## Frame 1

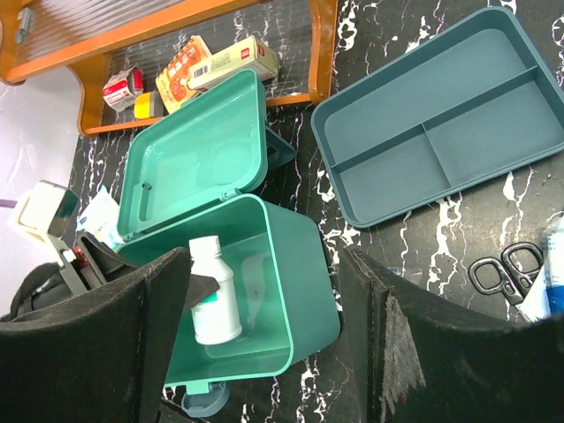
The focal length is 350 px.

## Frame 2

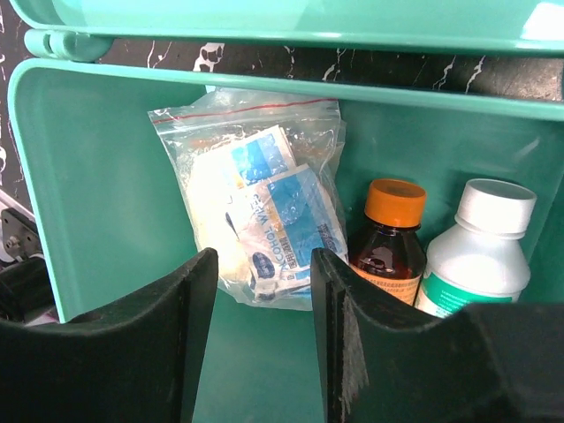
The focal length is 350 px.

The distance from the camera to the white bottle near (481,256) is 0.15m.
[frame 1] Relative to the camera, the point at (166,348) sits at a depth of 0.12m.
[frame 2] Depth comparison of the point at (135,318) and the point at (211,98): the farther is the point at (211,98).
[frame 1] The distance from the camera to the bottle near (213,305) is 0.32m.
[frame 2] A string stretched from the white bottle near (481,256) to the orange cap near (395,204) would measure 0.04m.
